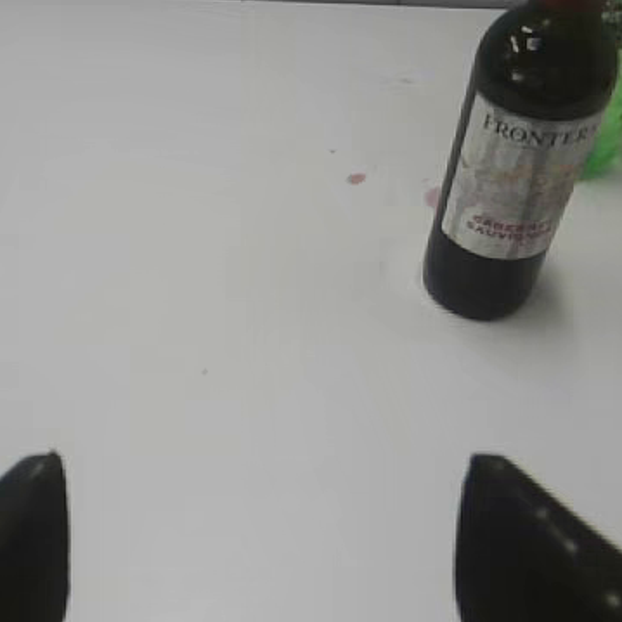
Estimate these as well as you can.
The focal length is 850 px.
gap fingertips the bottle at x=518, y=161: 292 mm.
